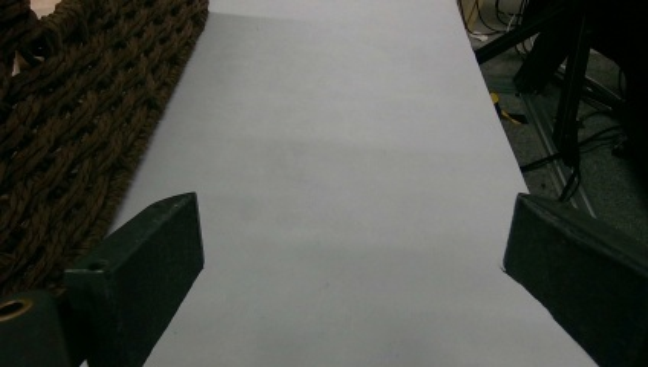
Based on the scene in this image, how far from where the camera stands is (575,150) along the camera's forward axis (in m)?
1.095

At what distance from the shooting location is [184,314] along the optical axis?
5.81 inches

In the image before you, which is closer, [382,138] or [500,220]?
[500,220]

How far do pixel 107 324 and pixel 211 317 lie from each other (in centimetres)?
9.7

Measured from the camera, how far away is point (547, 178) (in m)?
1.128

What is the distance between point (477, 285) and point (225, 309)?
0.122 meters

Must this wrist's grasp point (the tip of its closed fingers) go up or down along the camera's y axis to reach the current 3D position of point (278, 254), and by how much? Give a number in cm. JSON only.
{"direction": "down", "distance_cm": 2.9}

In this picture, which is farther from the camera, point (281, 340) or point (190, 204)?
point (281, 340)

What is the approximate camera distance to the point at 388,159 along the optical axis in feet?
0.687

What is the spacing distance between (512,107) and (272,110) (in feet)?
4.480

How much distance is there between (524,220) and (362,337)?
9.3 centimetres

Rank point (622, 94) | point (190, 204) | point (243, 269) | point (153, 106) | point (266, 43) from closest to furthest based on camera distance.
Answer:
point (190, 204) → point (243, 269) → point (153, 106) → point (266, 43) → point (622, 94)

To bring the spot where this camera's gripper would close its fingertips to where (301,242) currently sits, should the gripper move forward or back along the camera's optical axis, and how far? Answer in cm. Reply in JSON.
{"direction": "forward", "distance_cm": 6.0}

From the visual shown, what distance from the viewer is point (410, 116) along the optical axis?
0.234 metres

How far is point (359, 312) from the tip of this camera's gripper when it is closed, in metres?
0.067

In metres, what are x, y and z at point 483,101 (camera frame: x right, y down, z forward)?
(0.121, -0.061, 0.249)

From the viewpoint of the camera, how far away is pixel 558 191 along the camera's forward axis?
1097mm

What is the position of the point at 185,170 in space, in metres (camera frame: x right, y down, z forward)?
(-0.081, -0.007, 0.195)

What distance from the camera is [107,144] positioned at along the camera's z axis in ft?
0.537

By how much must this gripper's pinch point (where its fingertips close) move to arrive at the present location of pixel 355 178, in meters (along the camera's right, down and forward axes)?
(0.010, -0.010, 0.087)

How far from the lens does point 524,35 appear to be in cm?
102.0

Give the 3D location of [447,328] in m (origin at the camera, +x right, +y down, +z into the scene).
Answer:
(0.056, 0.066, 0.151)

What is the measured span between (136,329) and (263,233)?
110mm

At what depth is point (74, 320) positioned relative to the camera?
5.7 centimetres

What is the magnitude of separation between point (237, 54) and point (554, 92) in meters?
1.537

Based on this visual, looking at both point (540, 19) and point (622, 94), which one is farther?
point (622, 94)

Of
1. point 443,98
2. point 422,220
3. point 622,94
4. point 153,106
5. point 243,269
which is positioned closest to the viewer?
point 243,269
